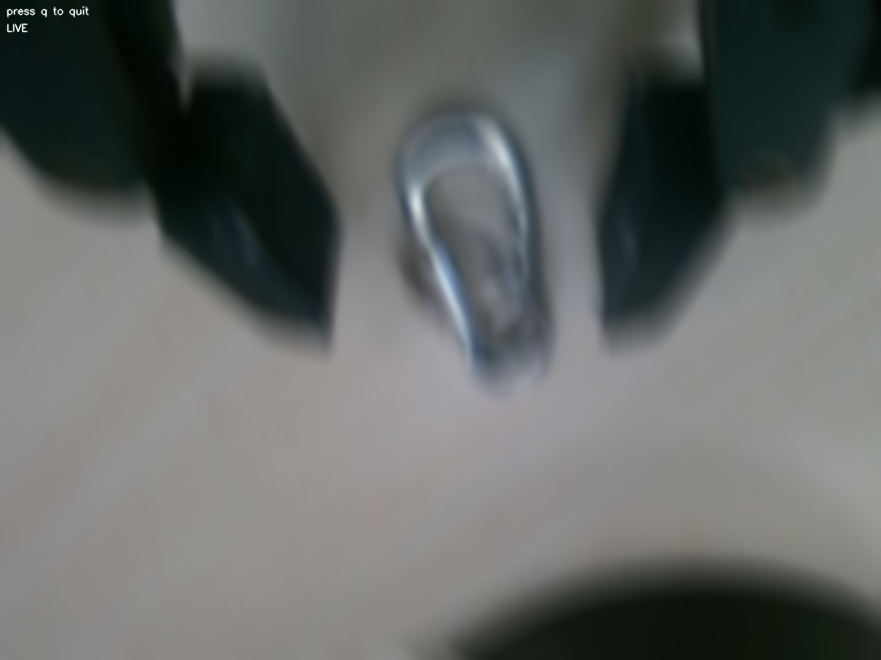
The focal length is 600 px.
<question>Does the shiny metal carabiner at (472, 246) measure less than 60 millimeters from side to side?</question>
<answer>Yes.</answer>
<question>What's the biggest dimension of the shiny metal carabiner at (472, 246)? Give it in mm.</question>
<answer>48</answer>
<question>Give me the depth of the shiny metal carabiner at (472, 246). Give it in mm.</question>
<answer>108</answer>
